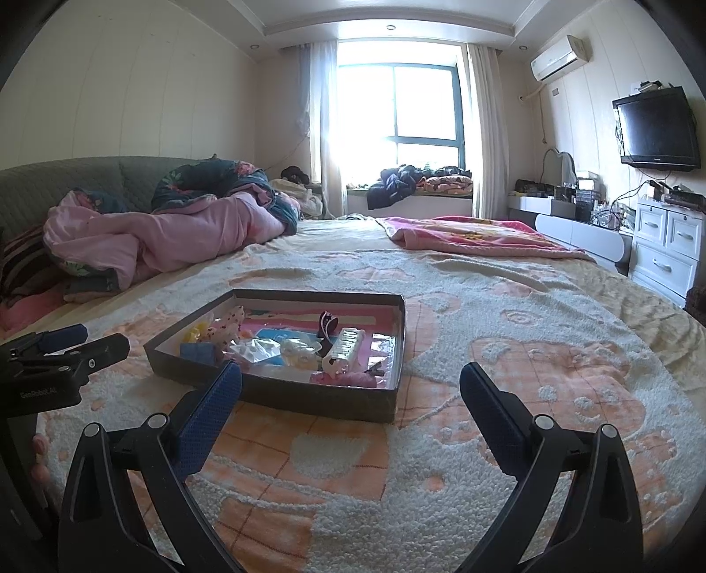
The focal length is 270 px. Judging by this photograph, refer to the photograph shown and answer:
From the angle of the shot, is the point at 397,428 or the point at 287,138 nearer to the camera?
the point at 397,428

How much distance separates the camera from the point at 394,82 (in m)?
2.804

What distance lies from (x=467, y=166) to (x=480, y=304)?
325.6 centimetres

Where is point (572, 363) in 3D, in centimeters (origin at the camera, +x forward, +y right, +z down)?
(25.4, 28.9, 9.6)

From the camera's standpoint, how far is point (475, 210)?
2.594m

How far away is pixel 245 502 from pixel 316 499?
50 mm

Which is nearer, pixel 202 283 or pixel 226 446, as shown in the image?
pixel 226 446

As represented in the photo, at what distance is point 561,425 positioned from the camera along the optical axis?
0.168m

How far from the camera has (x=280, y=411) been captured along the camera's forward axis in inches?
9.08

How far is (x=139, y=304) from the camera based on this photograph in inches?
19.49

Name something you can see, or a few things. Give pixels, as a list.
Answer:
- wall television (657, 130)

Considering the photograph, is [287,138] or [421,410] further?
[287,138]

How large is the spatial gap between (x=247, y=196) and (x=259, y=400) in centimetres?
99.6

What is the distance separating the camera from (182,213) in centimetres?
79.1

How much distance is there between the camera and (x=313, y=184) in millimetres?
2616

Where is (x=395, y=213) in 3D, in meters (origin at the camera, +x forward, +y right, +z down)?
(2.815, 0.488, -0.819)

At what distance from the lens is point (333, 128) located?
2461mm

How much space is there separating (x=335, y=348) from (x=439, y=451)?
0.462 feet
